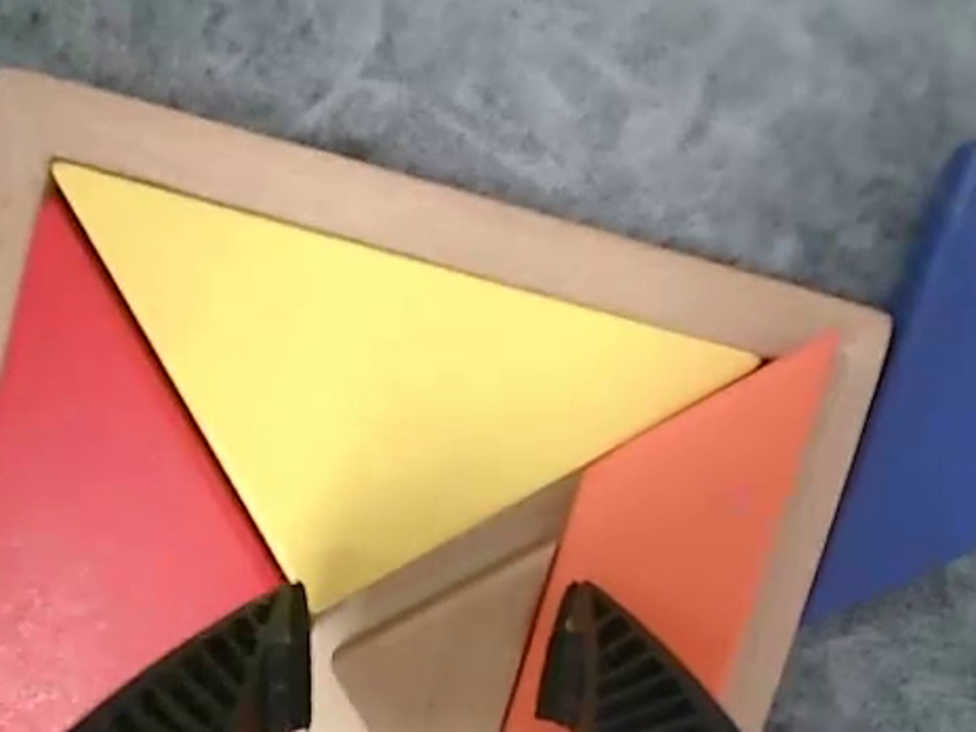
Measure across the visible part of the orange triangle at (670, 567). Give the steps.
True size ≈ 2.6 cm
Edges: (564, 532), (756, 596)
Size in pixels = √((756 - 564)² + (596 - 532)²) = 202 px
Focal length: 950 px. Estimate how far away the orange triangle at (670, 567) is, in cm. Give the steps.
Distance = focal length × true size / size in pixels = 950 × 2.6 / 202 = 12.2 cm
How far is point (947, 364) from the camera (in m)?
0.126
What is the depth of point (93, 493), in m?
0.132
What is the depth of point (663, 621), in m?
0.125
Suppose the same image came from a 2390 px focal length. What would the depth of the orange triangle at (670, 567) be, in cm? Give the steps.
Distance = focal length × true size / size in pixels = 2390 × 2.6 / 202 = 30.8 cm
